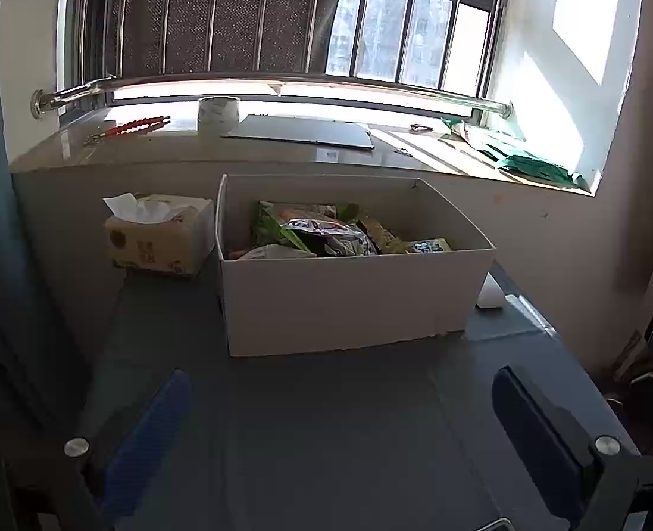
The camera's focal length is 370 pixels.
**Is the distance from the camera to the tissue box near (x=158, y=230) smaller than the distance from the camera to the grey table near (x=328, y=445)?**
no

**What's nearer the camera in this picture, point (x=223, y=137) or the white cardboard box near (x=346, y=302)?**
the white cardboard box near (x=346, y=302)

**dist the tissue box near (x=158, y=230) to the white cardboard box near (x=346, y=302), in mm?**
253 millimetres

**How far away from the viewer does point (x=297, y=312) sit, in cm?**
34.6 centimetres

